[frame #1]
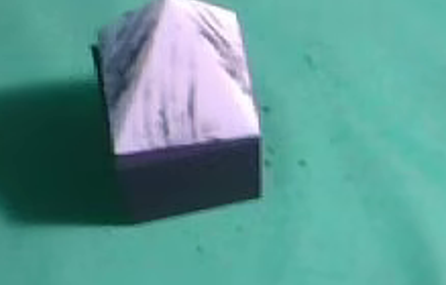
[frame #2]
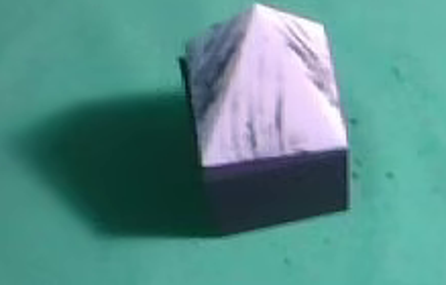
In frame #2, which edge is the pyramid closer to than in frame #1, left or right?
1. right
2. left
1.
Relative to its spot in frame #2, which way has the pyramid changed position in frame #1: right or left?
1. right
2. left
2.
